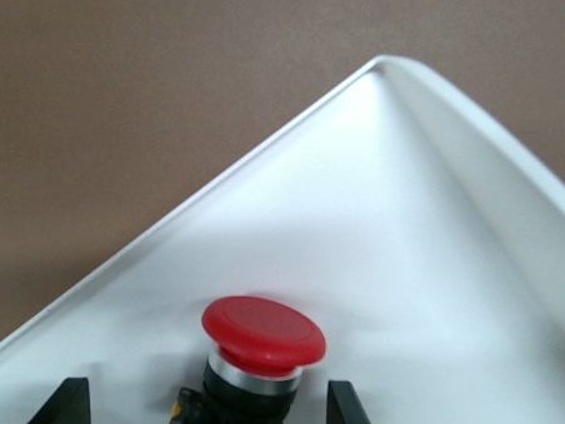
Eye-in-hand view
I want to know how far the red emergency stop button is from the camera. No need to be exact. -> About 0.14 m
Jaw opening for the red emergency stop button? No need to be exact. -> About 0.04 m
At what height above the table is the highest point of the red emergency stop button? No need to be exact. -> About 0.18 m
